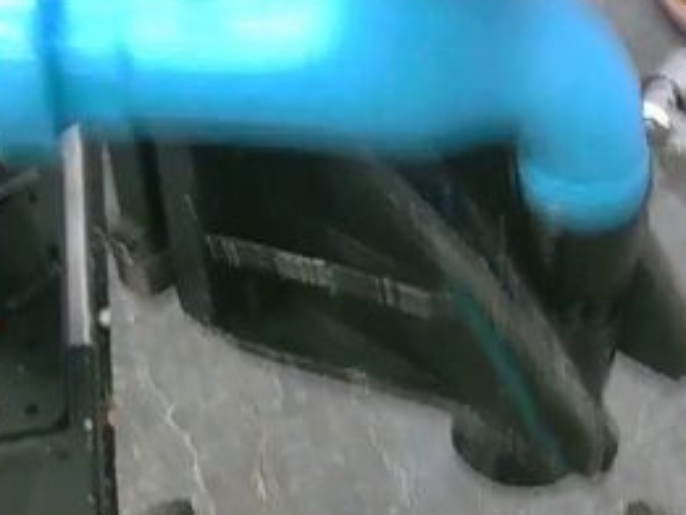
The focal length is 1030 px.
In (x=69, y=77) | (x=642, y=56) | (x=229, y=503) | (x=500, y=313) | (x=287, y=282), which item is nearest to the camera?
(x=69, y=77)

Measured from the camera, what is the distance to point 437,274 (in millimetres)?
170

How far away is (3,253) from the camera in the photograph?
1.645ft

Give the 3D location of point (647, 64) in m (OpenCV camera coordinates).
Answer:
(0.190, -0.119, 0.643)

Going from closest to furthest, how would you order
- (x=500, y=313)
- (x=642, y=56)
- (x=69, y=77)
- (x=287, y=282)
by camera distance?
(x=69, y=77)
(x=500, y=313)
(x=287, y=282)
(x=642, y=56)

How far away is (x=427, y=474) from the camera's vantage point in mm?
459

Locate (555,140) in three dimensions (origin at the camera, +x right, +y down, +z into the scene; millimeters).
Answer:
(30, -16, 146)

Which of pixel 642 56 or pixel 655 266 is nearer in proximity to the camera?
pixel 655 266

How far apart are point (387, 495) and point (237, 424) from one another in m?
0.08

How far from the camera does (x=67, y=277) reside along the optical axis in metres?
0.54

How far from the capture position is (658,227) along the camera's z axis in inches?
21.75

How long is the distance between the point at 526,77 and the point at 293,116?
0.03 meters

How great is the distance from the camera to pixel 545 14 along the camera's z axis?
0.14 metres

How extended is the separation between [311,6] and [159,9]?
0.068 feet

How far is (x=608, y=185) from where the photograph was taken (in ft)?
0.50

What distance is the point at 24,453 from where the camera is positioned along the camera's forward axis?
476 millimetres

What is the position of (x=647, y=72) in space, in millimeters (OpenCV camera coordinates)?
(189, -114, 639)

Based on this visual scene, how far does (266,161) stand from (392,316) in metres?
0.04

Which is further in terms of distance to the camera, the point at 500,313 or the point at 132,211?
the point at 132,211

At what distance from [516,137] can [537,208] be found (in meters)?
0.01

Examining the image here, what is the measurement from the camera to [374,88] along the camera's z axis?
14.1cm

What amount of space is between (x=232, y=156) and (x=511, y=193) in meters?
0.05

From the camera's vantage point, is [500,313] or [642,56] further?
[642,56]
